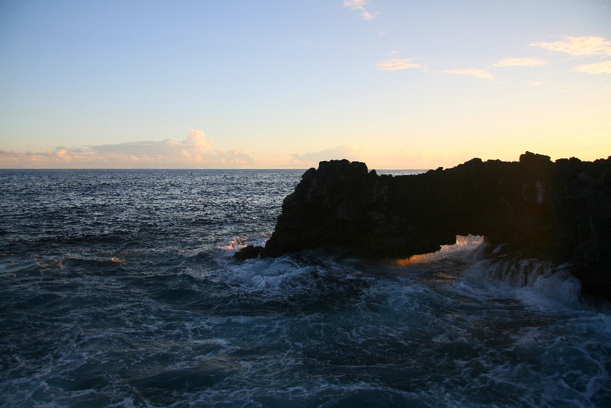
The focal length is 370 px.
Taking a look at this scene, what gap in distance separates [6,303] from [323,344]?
1299cm

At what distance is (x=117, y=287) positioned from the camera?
17.1 m

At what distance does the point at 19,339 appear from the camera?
12078 mm

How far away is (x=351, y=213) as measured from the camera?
20.8m

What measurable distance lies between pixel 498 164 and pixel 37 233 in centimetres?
3126

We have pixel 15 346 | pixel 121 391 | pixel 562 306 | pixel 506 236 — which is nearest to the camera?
pixel 121 391

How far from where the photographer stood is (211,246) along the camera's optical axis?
25750 millimetres

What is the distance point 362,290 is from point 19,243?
23119mm

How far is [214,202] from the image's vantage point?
163 ft

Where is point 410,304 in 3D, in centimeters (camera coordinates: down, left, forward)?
(404, -420, 1468)

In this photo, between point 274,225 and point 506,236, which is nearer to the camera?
point 506,236

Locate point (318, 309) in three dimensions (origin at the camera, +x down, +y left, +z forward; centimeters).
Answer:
(423, -53, 1473)

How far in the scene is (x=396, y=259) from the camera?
20.4 metres

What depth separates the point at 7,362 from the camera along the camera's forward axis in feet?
35.2

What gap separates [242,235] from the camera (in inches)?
1163

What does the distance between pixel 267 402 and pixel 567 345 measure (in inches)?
359

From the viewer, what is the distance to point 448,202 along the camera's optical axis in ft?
64.0

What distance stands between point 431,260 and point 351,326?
1016 centimetres

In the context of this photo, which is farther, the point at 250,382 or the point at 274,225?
the point at 274,225

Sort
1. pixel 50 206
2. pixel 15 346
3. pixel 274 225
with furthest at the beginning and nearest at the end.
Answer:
pixel 50 206, pixel 274 225, pixel 15 346

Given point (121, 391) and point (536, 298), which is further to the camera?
point (536, 298)

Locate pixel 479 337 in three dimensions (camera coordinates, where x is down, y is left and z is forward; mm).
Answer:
(4307, -5640, 11836)

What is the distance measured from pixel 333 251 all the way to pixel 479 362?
12.2 meters
